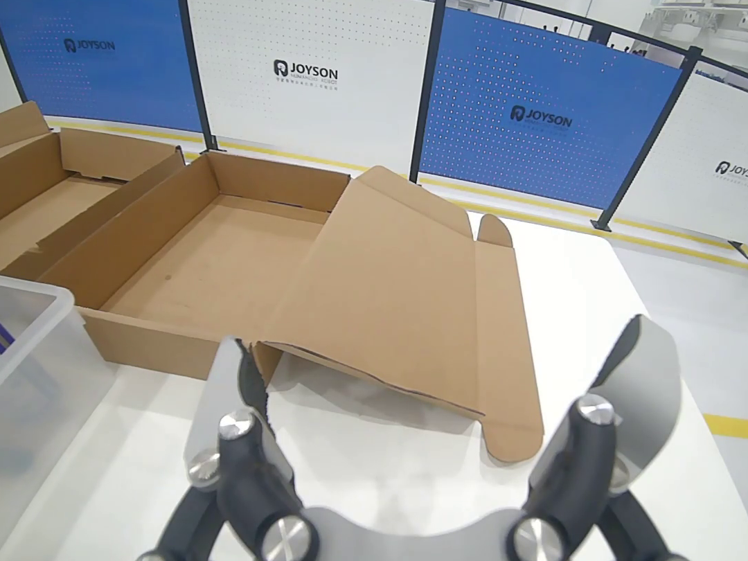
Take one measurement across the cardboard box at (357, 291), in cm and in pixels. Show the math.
Actual size ≈ 48.1 cm
Edge pixels: (102, 227), (527, 335)
Apparent size = √((527 - 102)² + (335 - 227)²) = 439 px
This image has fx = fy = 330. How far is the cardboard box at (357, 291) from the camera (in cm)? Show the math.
Depth = focal length × actual size / apparent size = 330 × 48.1 / 439 = 36.2 cm
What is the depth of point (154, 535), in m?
0.214
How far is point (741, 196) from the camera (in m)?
2.222
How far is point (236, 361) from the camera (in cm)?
10.3
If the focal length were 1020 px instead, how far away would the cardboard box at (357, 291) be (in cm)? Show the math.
Depth = focal length × actual size / apparent size = 1020 × 48.1 / 439 = 111.8 cm
